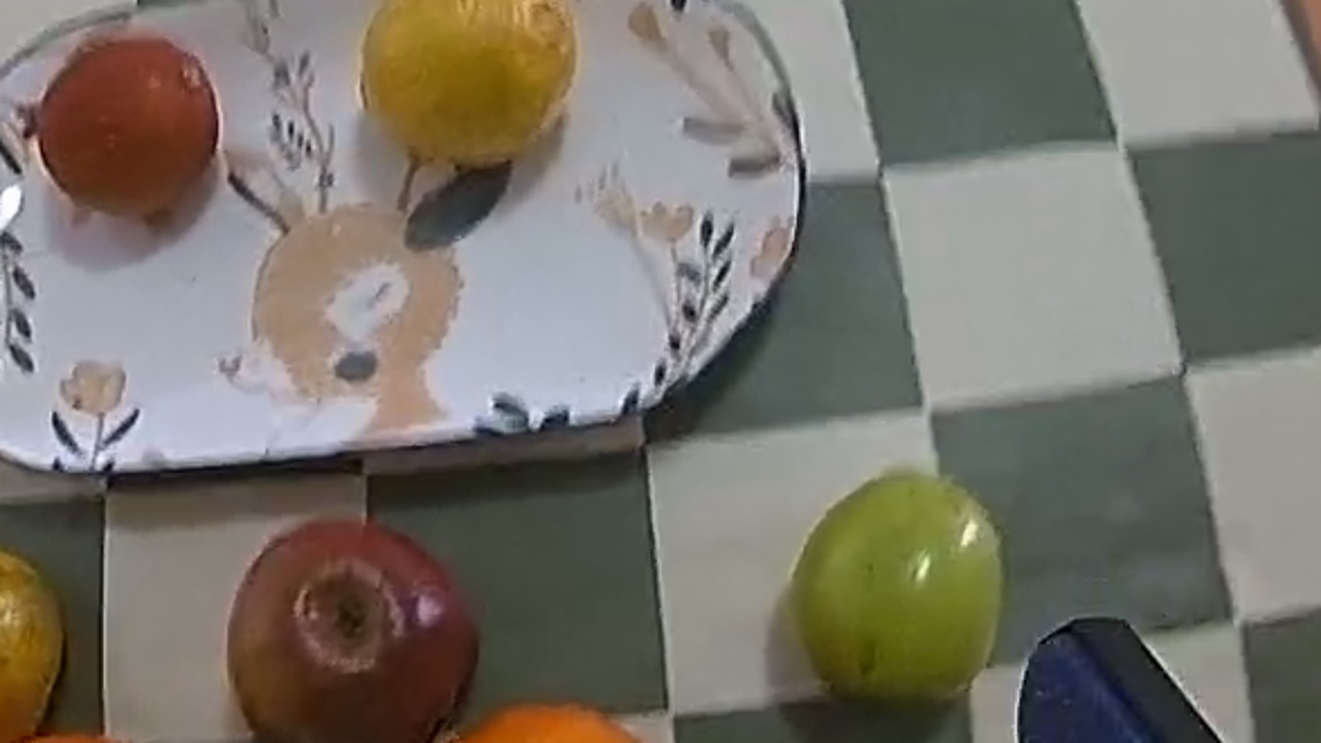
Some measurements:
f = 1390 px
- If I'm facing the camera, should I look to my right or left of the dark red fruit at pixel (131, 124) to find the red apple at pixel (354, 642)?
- left
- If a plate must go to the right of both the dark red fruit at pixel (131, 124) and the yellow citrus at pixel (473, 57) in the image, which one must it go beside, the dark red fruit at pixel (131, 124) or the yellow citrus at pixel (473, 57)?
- the yellow citrus
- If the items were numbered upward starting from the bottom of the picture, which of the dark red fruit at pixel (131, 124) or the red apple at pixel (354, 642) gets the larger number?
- the dark red fruit
